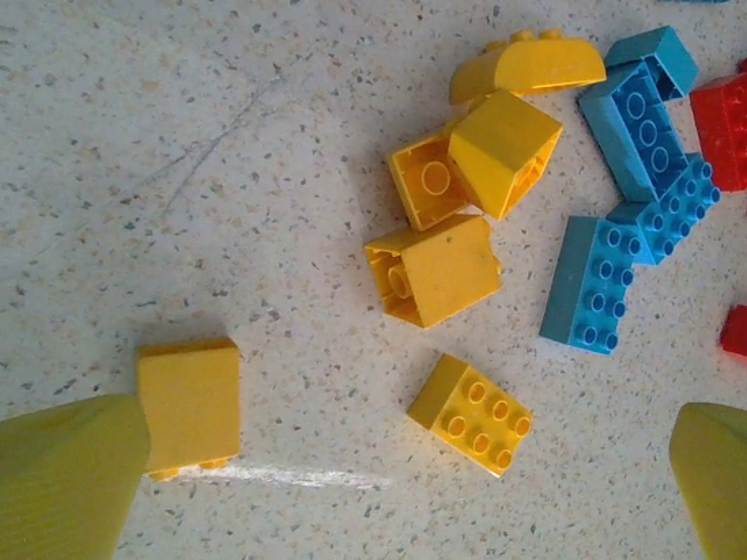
If the items were listed from top to bottom as they appear in the image, would the studded yellow brick located at (528, 63) come after the yellow lego located at (461, 407)?
no
If the image is covered over from the bottom upward, is the yellow lego located at (461, 407) hidden before the studded yellow brick located at (528, 63)?
yes
